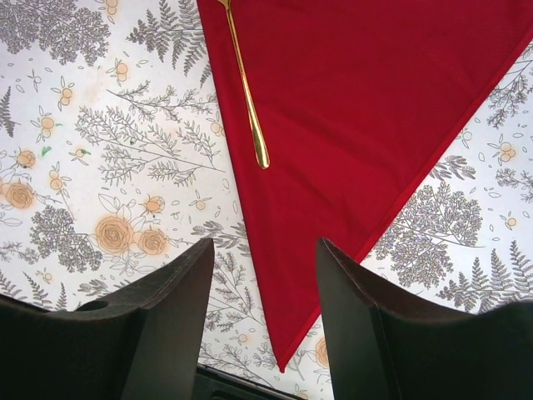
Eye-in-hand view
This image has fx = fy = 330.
- how far in front of the tool tip is the gold fork, along the approach
(in inches)
- 6.1 inches
- What is the fingertip distance to the red napkin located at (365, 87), in inches?
- 8.5 inches
